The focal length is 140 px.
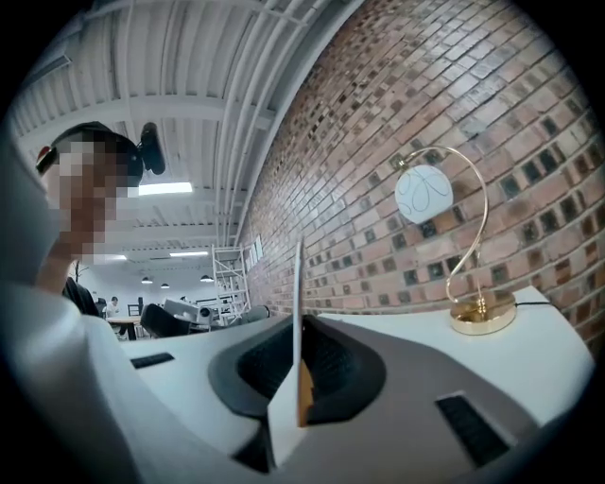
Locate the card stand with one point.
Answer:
[298,313]

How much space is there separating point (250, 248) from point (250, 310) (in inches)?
42.91

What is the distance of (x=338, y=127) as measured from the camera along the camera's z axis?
58.3 cm

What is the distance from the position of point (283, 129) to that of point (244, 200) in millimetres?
1961

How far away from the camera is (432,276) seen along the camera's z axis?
0.32 metres

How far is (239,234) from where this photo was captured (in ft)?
10.78

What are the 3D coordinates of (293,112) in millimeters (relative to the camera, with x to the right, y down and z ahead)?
(-64, -1060, 943)

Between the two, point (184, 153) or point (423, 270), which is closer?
point (423, 270)

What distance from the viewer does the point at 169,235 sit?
2992mm

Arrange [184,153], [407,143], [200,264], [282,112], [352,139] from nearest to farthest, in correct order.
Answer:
[407,143]
[352,139]
[282,112]
[184,153]
[200,264]

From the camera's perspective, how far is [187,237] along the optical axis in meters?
3.26

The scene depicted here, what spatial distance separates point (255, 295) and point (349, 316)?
6.540ft

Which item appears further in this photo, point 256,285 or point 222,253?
point 222,253

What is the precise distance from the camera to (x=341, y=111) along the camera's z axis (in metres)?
0.55

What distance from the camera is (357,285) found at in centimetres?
56.5

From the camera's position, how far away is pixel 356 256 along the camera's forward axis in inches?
22.36

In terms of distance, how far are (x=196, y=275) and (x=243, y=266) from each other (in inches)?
102.86

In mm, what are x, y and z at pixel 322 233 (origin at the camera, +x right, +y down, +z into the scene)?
(114, -37, 749)
